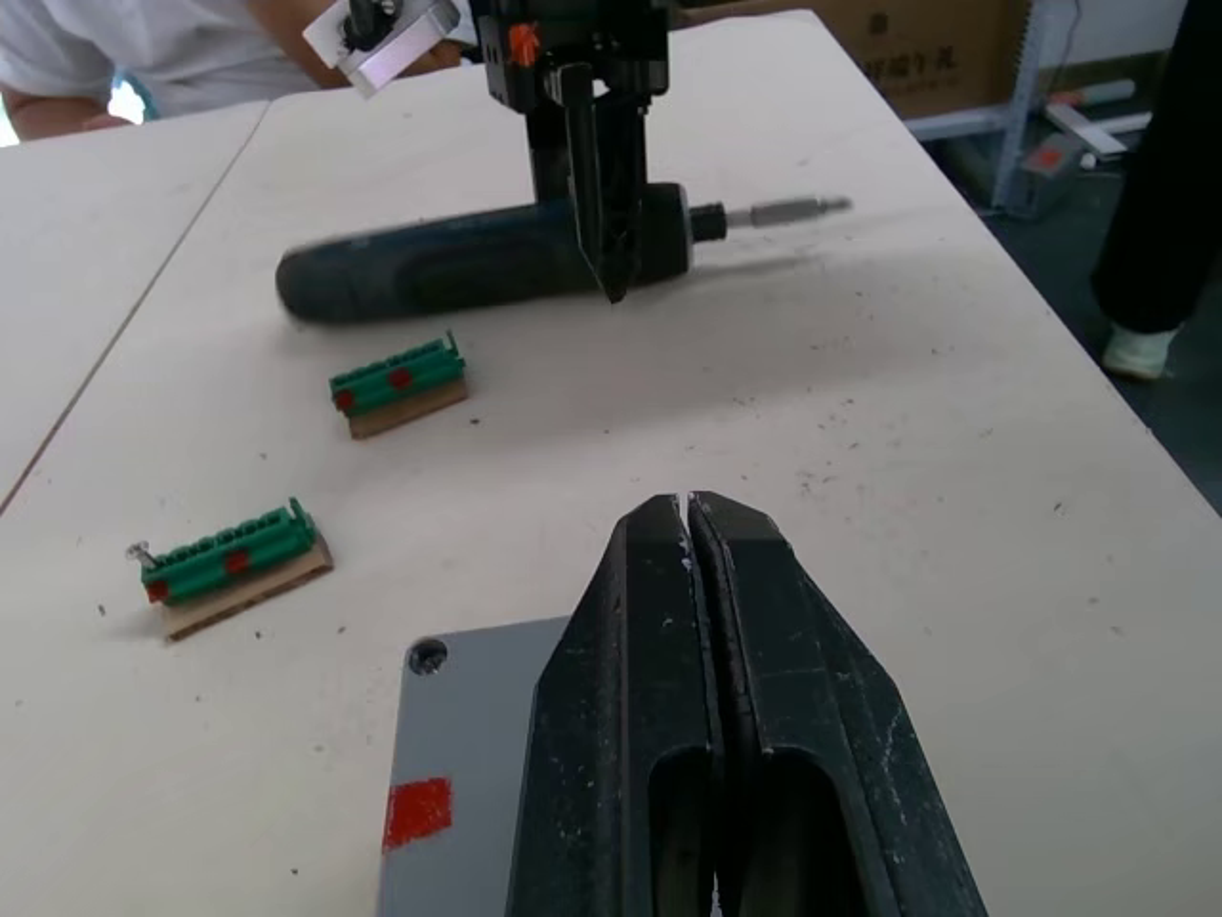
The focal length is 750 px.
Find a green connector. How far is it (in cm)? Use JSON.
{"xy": [363, 390], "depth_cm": 27.2}
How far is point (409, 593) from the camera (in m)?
0.22
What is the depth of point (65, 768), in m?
0.20
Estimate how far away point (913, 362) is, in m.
0.27
